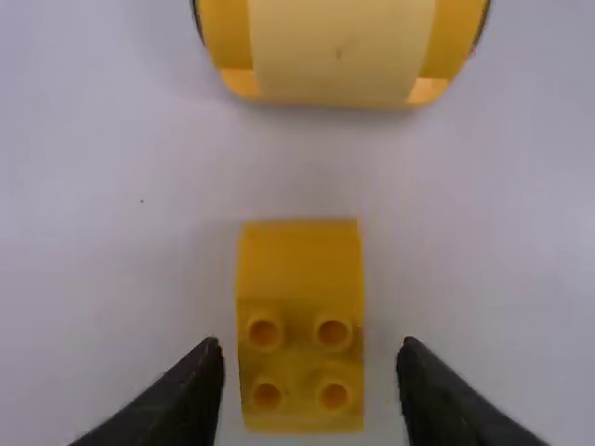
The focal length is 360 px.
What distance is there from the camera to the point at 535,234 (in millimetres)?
104

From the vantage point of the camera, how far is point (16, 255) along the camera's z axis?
0.357 feet

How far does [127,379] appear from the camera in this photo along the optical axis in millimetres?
114

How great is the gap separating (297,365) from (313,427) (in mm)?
21

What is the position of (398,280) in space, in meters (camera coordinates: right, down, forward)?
(0.027, 0.016, 0.107)

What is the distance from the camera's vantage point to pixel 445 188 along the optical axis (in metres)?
0.102

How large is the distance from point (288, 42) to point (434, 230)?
6.5 cm

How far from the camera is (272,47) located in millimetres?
68

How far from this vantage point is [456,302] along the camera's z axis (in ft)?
0.352

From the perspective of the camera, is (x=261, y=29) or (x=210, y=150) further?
(x=210, y=150)

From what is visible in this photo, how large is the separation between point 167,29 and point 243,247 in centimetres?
6.3

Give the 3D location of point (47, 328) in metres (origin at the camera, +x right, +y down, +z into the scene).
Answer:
(-0.081, 0.032, 0.112)

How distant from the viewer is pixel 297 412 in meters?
0.088

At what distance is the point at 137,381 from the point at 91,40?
10.2 cm

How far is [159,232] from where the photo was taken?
106mm

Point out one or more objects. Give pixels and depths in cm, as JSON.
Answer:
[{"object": "yellow block", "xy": [299, 270], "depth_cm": 8.5}]

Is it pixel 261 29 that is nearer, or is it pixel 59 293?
pixel 261 29
